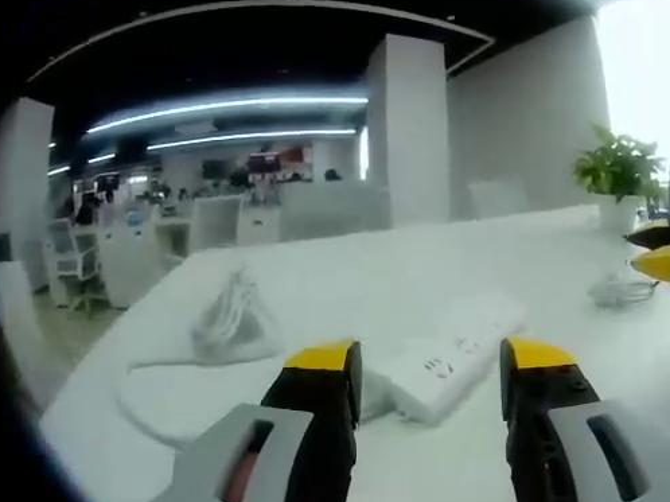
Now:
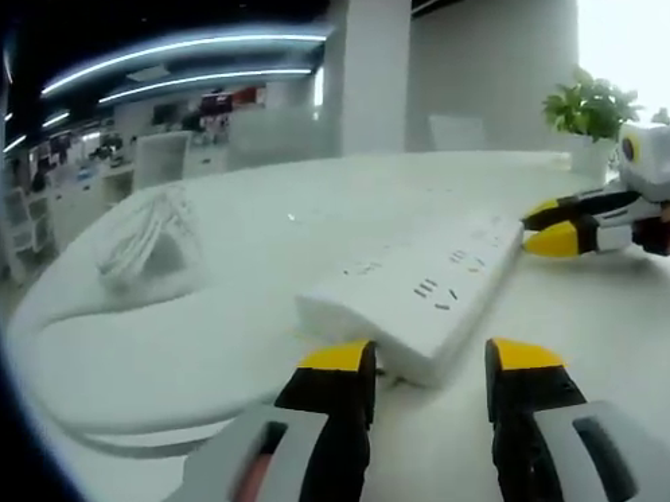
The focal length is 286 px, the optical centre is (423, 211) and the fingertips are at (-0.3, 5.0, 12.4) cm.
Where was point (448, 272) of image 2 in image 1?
[451, 349]
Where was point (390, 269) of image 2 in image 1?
[412, 346]
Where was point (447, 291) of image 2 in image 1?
[446, 367]
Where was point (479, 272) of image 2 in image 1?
[473, 354]
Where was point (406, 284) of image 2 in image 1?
[420, 360]
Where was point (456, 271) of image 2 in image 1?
[458, 351]
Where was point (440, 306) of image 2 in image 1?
[441, 375]
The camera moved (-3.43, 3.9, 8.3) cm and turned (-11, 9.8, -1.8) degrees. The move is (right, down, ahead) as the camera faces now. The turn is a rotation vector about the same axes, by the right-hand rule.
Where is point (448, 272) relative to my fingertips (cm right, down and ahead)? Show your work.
In image 1: (451, 349)
Lens distortion: small
With the camera's turn undone = (451, 349) rotated by (11, -9.8, 1.8) degrees = (398, 286)
Shift in x = 398 - 448 = -50 px
Pixels from centre = 398 - 423 = -25 px
Depth = (focal length * move right - pixels from centre * move ahead) / shift = (286 * (-3.43) - (-25) * 8.3) / (-50) = (-980.98 - (-207.5)) / (-50) = -773.48 / (-50) = 15.5 cm
Right of the camera = (x - centre x) * depth / focal length = (448 - 423) * 15.5 / 286 = 1.4 cm
Down from the camera = (y - centre y) * depth / focal length = (272 - 211) * 15.5 / 286 = 3.3 cm
Offset = (right, down, depth) - fingertips = (1.4, 3.3, 15.5) - (-0.3, 5.0, 12.4) = (1.7, -1.7, 3.1) cm
Is that point where the fingertips would close? no
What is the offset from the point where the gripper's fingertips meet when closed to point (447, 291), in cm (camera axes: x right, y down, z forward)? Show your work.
In image 1: (446, 367)
Lens distortion: large, but it has little effect on this depth
With the camera's turn undone = (446, 367) rotated by (11, -9.8, 1.8) degrees = (393, 302)
Shift in x = 393 - 447 = -54 px
Pixels from centre = 393 - 423 = -30 px
Depth = (focal length * move right - pixels from centre * move ahead) / shift = (286 * (-3.43) - (-30) * 8.3) / (-54) = (-980.98 - (-249)) / (-54) = -731.98 / (-54) = 13.6 cm
Right of the camera = (x - centre x) * depth / focal length = (447 - 423) * 13.6 / 286 = 1.1 cm
Down from the camera = (y - centre y) * depth / focal length = (291 - 211) * 13.6 / 286 = 3.8 cm
Offset = (right, down, depth) - fingertips = (1.1, 3.8, 13.6) - (-0.3, 5.0, 12.4) = (1.4, -1.2, 1.2) cm
Is that point where the fingertips would close? maybe
